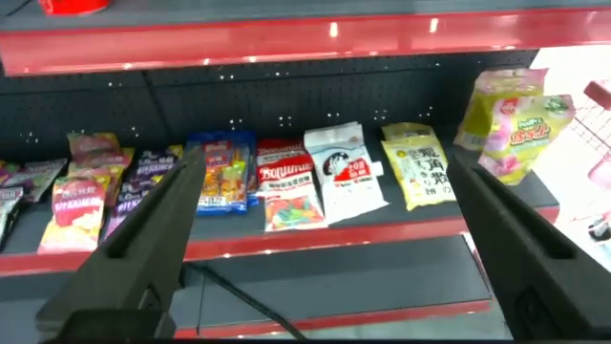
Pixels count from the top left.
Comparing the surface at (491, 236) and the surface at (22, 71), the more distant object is the surface at (22, 71).
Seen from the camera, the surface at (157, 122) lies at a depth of 73.3 cm.
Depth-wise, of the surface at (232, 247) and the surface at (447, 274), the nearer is the surface at (232, 247).
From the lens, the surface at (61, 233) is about 59.5 cm away.
